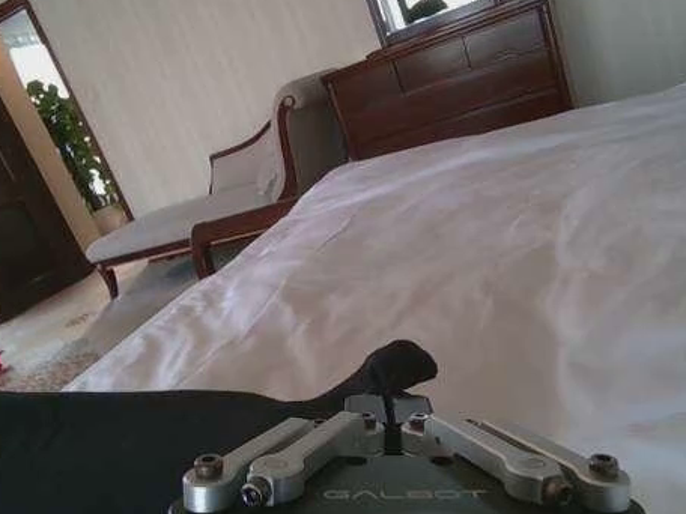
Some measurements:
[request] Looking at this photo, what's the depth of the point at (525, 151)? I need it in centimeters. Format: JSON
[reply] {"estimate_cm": 108}
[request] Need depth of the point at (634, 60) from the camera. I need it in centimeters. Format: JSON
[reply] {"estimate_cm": 293}
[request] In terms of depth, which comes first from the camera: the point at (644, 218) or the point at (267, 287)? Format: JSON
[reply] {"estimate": "point at (644, 218)"}
